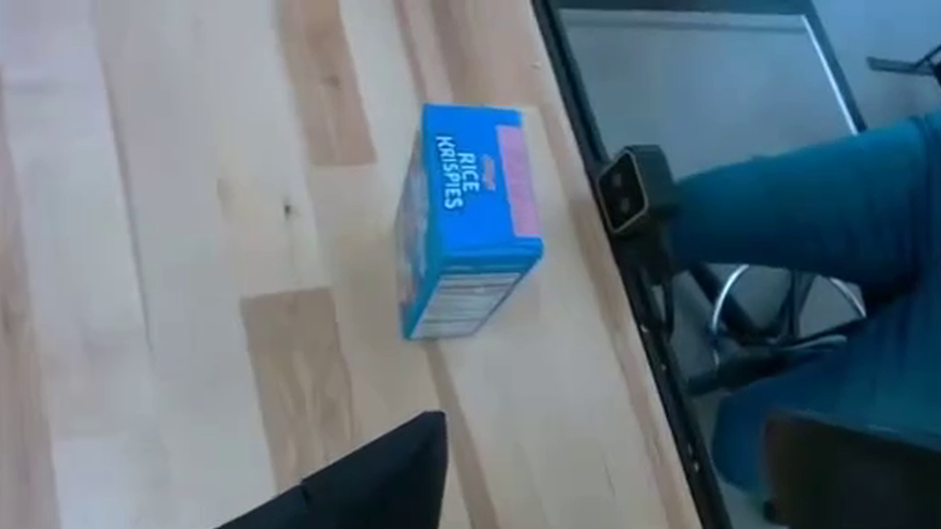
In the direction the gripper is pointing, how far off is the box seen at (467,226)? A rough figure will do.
14 cm
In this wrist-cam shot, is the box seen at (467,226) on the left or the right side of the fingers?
left
